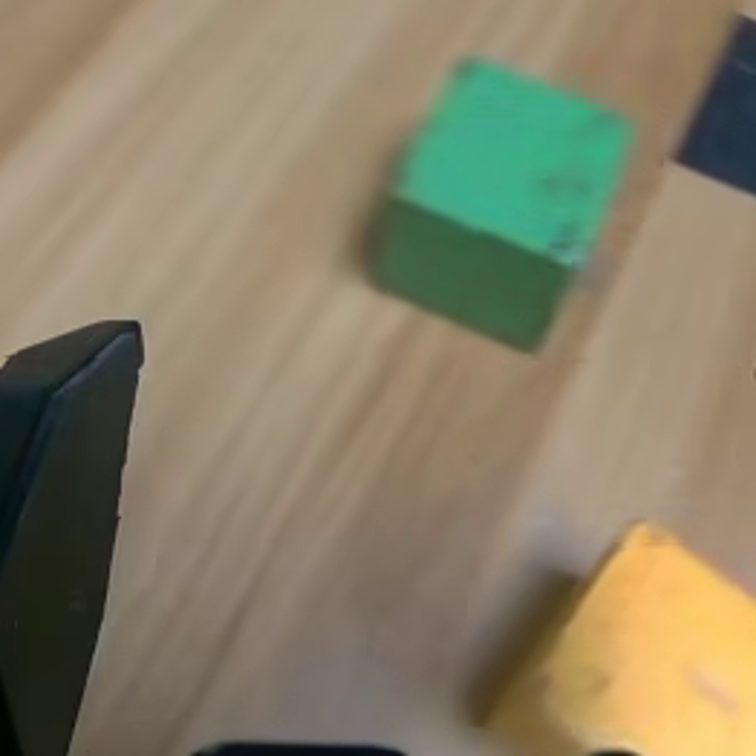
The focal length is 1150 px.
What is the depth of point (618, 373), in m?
0.244
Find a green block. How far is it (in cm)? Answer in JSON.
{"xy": [512, 174], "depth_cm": 22.0}
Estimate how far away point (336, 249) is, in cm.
25.3
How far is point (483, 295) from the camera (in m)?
0.233
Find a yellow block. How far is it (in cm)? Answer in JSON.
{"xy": [670, 665], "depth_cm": 17.7}
